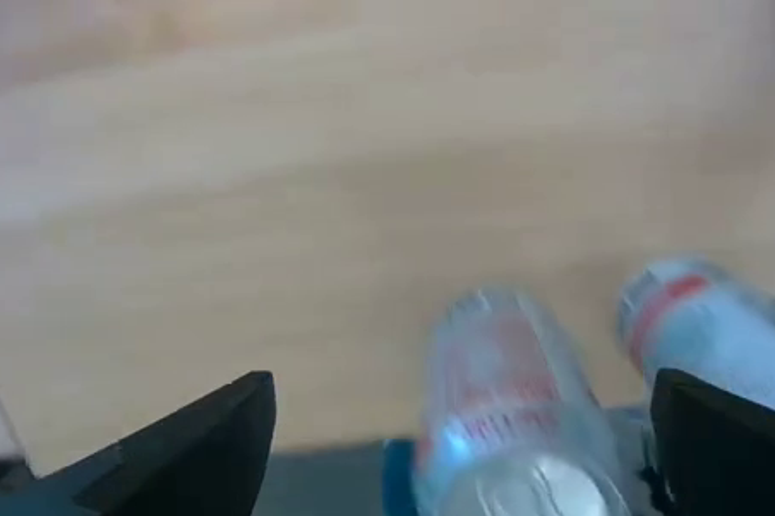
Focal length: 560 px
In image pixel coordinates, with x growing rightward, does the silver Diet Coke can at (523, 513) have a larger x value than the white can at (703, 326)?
no

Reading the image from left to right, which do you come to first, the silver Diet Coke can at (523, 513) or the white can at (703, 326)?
the silver Diet Coke can

